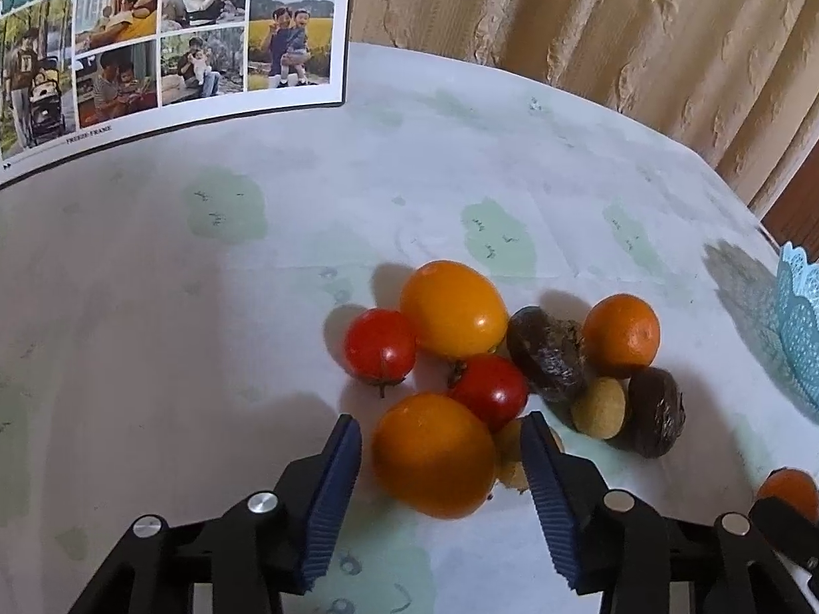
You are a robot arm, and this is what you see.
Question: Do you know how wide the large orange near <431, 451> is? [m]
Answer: 0.038 m.

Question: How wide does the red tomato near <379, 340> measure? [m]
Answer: 0.026 m.

